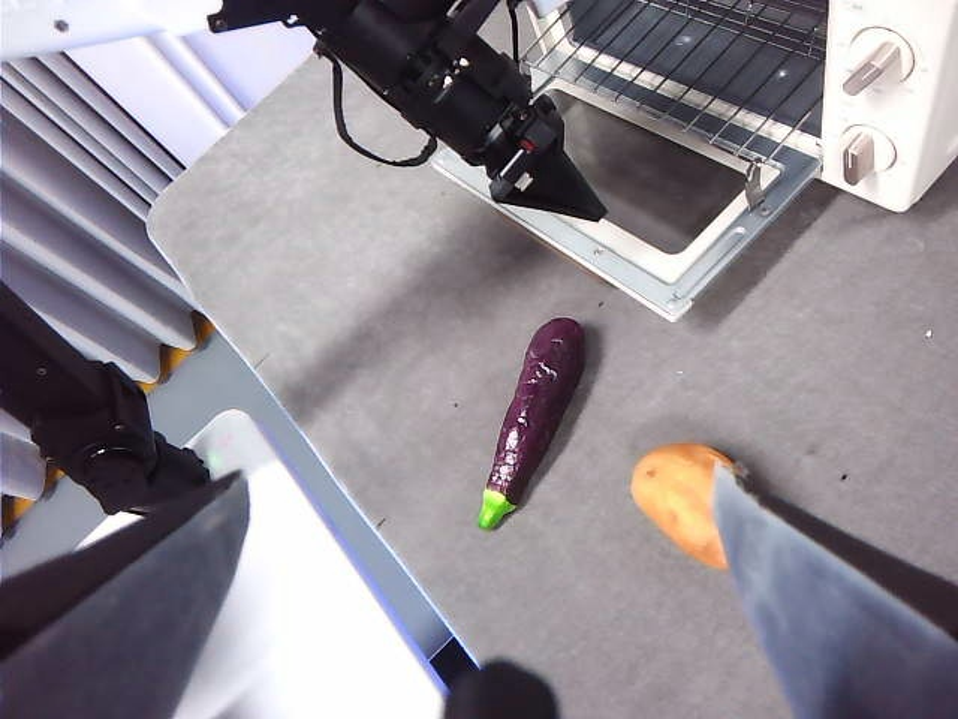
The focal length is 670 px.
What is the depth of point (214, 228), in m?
0.760
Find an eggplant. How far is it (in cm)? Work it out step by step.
Location: (538, 391)
Opposite edges: (500, 525), (569, 318)
Size in pixels = sqrt((569 - 500)^2 + (525 - 318)^2) = 218 px
Physical size: about 16.4 cm
Distance = focal length * physical size / size in pixels = 670 * 16.4 / 218 = 50.4 cm
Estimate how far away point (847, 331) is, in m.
0.467
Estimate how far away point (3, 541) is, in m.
1.687
